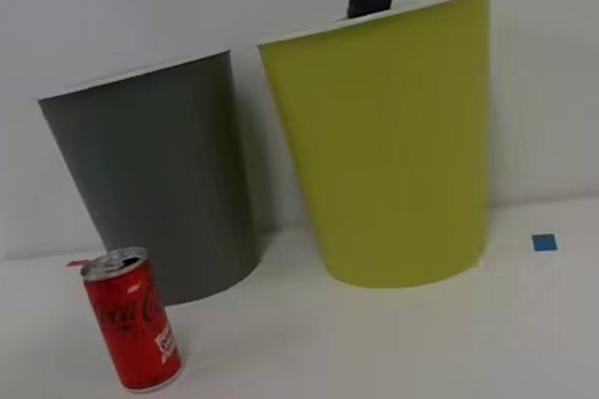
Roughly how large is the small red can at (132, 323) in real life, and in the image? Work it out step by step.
Actual span ≈ 11.3 cm
Edges: (110, 251), (153, 388)
Span in pixels = √((153 - 110)² + (388 - 251)²) = 144 px
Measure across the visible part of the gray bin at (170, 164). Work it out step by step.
Actual span ≈ 16.3 cm
Edges: (86, 205), (244, 167)
Span in pixels = √((244 - 86)² + (205 - 167)²) = 163 px
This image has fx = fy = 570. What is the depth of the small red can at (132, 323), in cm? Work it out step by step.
Distance from the camera = focal length · actual span / span in pixels = 570 · 11.3 / 144 = 44.7 cm
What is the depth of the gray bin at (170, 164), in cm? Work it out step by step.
Distance from the camera = focal length · actual span / span in pixels = 570 · 16.3 / 163 = 57.0 cm
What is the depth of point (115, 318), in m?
0.42
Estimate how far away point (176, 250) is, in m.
0.56
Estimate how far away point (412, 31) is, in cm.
40.7
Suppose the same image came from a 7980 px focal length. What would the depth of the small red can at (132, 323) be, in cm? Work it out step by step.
Distance from the camera = focal length · actual span / span in pixels = 7980 · 11.3 / 144 = 626.2 cm
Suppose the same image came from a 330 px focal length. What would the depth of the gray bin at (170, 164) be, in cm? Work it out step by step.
Distance from the camera = focal length · actual span / span in pixels = 330 · 16.3 / 163 = 33.0 cm
